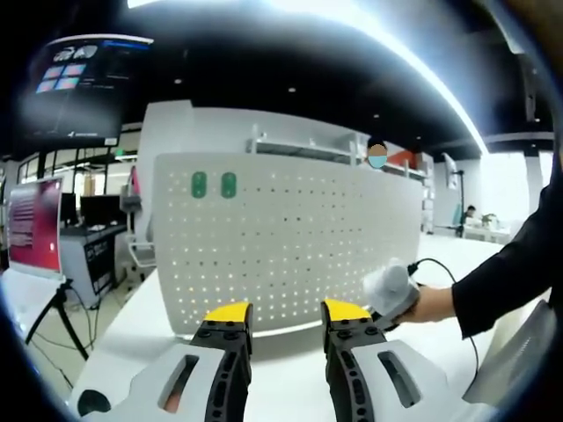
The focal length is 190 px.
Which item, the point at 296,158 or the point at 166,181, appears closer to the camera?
the point at 166,181

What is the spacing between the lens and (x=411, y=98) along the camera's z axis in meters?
2.02

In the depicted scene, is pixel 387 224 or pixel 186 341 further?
pixel 387 224

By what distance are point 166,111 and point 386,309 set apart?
3277mm

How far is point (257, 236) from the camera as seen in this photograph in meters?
0.33

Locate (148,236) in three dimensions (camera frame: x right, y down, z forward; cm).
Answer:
(-165.3, 25.3, 182.7)

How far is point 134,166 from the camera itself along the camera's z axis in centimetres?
186.1

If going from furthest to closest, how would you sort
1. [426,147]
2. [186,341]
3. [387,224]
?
[426,147] > [387,224] > [186,341]

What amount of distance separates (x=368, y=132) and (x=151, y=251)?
13.642 ft

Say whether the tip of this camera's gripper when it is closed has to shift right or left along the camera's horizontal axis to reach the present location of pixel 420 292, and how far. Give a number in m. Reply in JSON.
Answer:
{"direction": "right", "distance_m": 0.206}

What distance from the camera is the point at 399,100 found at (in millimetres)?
2162

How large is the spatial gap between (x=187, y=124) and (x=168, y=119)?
35.5 cm

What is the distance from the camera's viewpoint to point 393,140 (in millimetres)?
3460

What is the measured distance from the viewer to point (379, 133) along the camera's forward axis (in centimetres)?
325.7

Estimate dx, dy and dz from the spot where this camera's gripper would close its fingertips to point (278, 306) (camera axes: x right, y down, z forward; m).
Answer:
(-0.009, 0.137, 0.229)

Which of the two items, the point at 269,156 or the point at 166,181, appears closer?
the point at 166,181

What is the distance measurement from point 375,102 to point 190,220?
3.19 metres

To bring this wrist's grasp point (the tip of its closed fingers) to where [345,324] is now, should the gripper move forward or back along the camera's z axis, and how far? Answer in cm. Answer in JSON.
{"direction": "back", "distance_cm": 5.3}

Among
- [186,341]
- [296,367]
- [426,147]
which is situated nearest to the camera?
[296,367]

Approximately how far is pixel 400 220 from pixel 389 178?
0.409ft

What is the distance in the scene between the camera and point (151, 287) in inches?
19.01

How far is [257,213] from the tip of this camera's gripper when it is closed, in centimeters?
21.3

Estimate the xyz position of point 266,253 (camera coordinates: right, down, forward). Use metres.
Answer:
(-0.033, 0.070, 0.336)

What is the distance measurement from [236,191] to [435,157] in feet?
19.48

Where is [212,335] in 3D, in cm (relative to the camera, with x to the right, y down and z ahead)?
(-3.3, 5.5, 6.8)

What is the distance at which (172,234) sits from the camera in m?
0.28

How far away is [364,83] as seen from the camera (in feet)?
6.48
